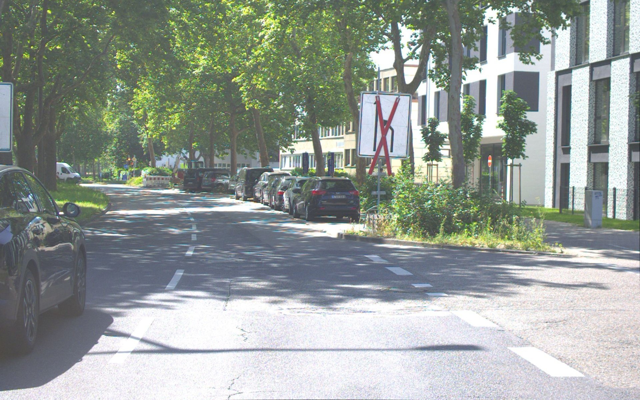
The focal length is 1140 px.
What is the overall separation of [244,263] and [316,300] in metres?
5.12

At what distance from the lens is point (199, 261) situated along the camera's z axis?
19.8 m

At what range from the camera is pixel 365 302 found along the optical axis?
46.4 ft

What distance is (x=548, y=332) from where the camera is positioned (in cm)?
1145

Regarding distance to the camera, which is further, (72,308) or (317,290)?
(317,290)

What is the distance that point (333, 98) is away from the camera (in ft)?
190

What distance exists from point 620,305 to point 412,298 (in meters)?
2.55

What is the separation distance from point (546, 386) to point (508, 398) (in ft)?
2.19

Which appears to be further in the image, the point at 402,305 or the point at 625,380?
the point at 402,305

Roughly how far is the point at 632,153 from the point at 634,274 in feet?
95.9

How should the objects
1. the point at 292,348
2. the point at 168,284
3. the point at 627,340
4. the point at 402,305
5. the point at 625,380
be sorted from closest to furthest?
1. the point at 625,380
2. the point at 292,348
3. the point at 627,340
4. the point at 402,305
5. the point at 168,284

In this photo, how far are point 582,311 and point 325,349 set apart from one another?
160 inches

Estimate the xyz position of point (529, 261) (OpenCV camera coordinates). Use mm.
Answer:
(3760, 1163, 20324)

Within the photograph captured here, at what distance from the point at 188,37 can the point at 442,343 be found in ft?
166

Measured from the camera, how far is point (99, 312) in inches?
512

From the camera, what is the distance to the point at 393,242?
25.4m

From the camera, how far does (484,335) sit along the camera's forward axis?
11176 millimetres

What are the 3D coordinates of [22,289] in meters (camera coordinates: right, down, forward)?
(-2.40, 0.76, 9.30)

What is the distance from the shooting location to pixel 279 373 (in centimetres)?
884

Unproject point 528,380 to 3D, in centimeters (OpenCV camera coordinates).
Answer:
(159, 139, 863)

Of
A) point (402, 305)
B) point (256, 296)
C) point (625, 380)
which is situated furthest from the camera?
point (256, 296)

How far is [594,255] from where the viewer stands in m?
21.9

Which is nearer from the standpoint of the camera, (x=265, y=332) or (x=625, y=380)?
(x=625, y=380)
